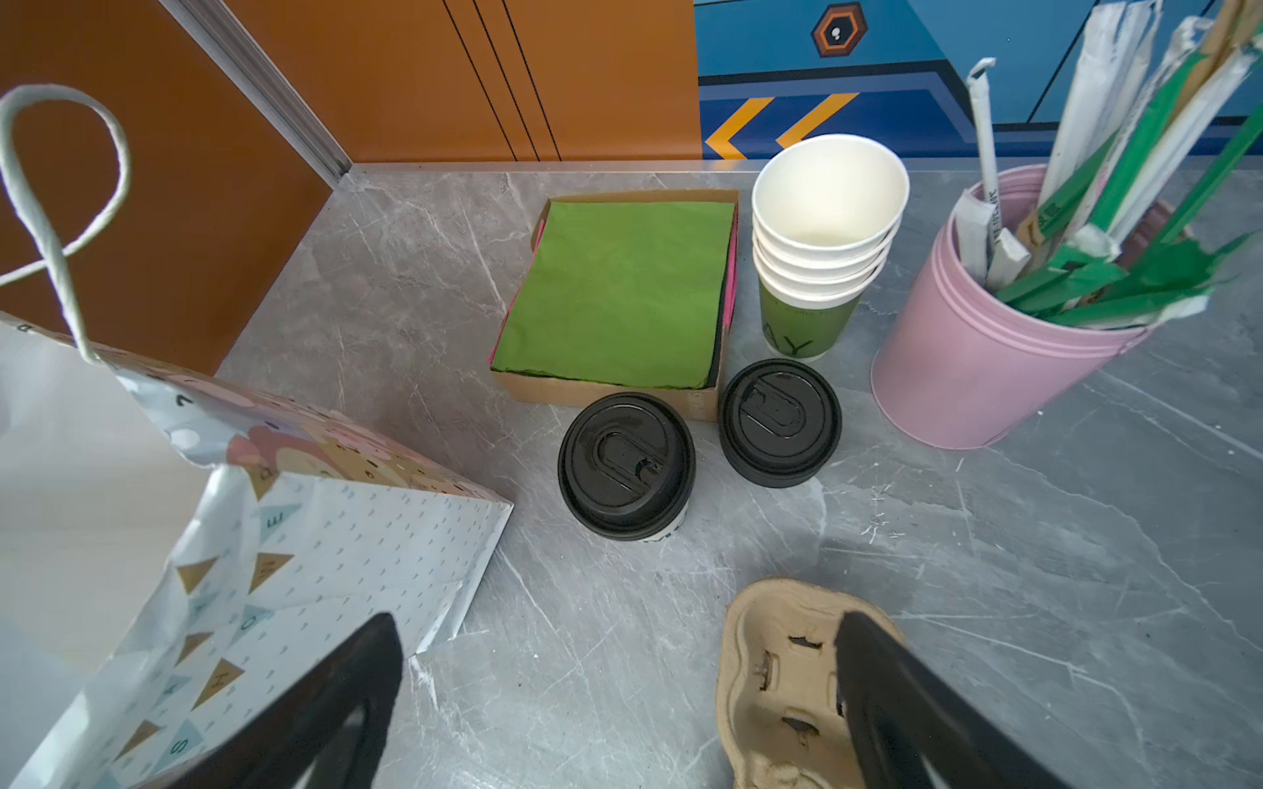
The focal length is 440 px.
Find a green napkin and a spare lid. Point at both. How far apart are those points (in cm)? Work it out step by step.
Green napkin: at (614, 294), depth: about 42.9 cm
Spare lid: at (779, 425), depth: about 33.1 cm
Gap in the image plane: about 16.6 cm
Depth gap = 42.9 - 33.1 = 9.8 cm
Total distance = sqrt(gap in the image plane^2 + depth gap^2) = sqrt(16.6^2 + 9.8^2) = 19.3 cm
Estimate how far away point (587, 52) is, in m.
0.501
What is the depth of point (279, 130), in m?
0.675
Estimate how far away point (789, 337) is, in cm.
36.7
